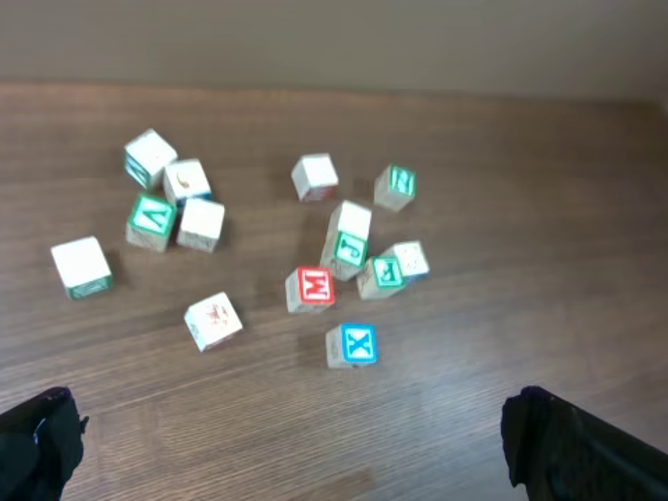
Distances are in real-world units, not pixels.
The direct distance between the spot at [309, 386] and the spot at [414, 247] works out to sixteen centimetres.
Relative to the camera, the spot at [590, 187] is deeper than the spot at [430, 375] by twenty-three centimetres.
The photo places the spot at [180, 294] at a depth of thirty-five centimetres.
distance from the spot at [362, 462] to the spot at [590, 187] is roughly fifty centimetres
